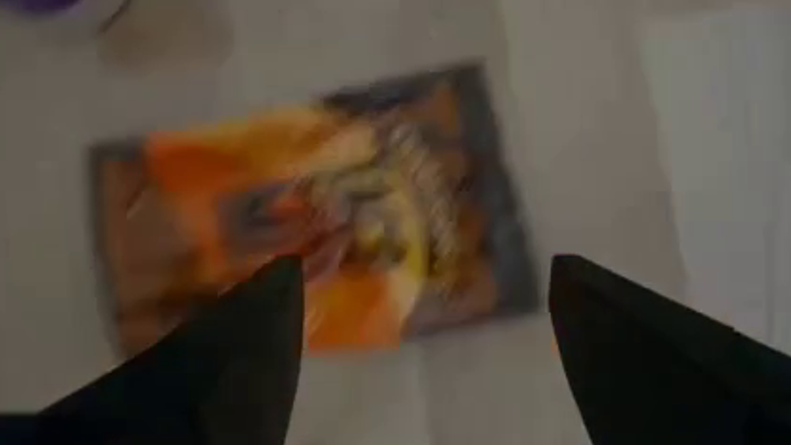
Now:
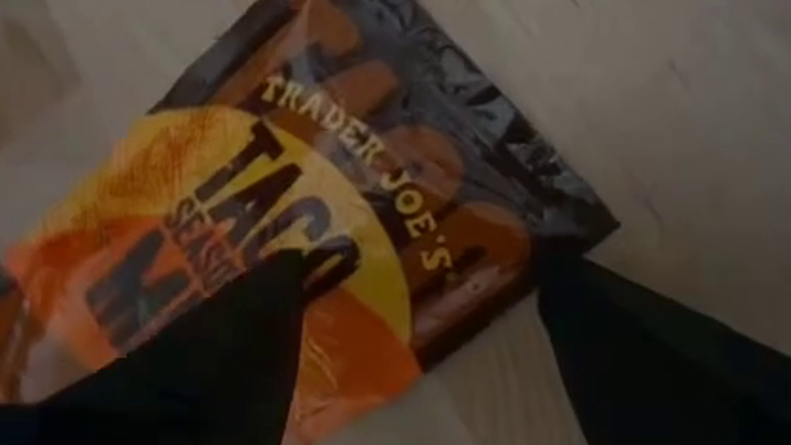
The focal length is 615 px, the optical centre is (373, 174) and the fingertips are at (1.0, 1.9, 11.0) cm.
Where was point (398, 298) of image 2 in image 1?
[412, 293]
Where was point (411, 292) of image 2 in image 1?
[421, 293]
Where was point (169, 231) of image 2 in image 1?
[292, 186]
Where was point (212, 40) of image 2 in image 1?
[362, 82]
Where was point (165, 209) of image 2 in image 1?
[295, 171]
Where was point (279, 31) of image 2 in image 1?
[413, 102]
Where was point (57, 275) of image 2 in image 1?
[191, 171]
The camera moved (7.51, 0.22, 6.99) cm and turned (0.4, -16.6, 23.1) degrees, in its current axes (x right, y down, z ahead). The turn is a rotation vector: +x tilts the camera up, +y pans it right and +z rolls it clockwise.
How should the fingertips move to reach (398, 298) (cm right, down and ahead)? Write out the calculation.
Same point in image 1: (412, 293)
Lens distortion: small
Without the rotation = (412, 293) rotated by (-0.4, 16.6, -23.1) degrees = (644, 242)
Parallax in x = 644 − 398 = 246 px
Pixels from centre = 644 − 373 = 271 px
Depth = (focal length × move right − pixels from centre × move ahead) / parallax = (615 × 7.51 − 271 × 6.99) / 246 = (4618.65 − 1894.29) / 246 = 2724.36 / 246 = 11.1 cm
Right of the camera = (x − centre x) × depth / focal length = (398 − 373) × 11.1 / 615 = 0.5 cm
Down from the camera = (y − centre y) × depth / focal length = (298 − 174) × 11.1 / 615 = 2.2 cm
Offset = (right, down, depth) − fingertips = (0.5, 2.2, 11.1) − (1.0, 1.9, 11.0) = (-0.5, 0.3, 0.1) cm
Between the fingers? yes
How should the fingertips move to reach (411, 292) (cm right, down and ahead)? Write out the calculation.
Same point in image 1: (421, 293)
Lens distortion: small
Without the rotation = (421, 293) rotated by (-0.4, 16.6, -23.1) degrees = (654, 239)
Parallax in x = 654 − 411 = 243 px
Pixels from centre = 654 − 373 = 281 px
Depth = (focal length × move right − pixels from centre × move ahead) / parallax = (615 × 7.51 − 281 × 6.99) / 243 = (4618.65 − 1964.19) / 243 = 2654.46 / 243 = 10.9 cm
Right of the camera = (x − centre x) × depth / focal length = (411 − 373) × 10.9 / 615 = 0.7 cm
Down from the camera = (y − centre y) × depth / focal length = (292 − 174) × 10.9 / 615 = 2.1 cm
Offset = (right, down, depth) − fingertips = (0.7, 2.1, 10.9) − (1.0, 1.9, 11.0) = (-0.3, 0.2, -0.1) cm
Between the fingers? yes
